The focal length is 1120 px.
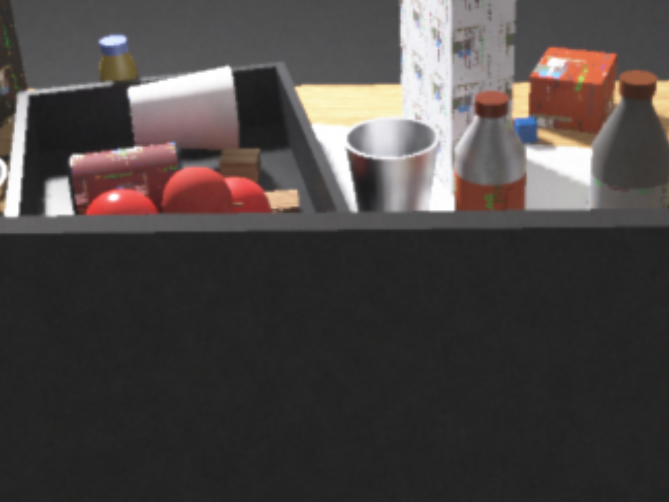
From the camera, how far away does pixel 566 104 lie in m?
1.27

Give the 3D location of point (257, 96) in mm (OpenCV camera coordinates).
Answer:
(-91, -182, 1316)

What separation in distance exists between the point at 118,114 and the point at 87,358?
0.66 m

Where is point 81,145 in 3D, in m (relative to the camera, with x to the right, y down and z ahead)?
(-0.291, -0.122, 1.305)

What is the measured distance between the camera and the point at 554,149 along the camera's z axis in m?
1.25

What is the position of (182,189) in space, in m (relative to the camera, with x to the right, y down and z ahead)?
(-0.131, -0.054, 0.975)

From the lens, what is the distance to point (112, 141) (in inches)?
51.56

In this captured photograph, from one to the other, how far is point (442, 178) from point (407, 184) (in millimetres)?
158

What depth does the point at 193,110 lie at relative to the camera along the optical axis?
117.8 cm

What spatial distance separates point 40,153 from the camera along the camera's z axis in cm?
129.7

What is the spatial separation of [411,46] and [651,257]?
2.077 ft

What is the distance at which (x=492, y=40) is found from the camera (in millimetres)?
1090

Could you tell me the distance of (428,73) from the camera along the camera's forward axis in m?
1.16

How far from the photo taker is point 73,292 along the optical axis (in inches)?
25.67

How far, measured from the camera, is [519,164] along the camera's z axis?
96.7cm
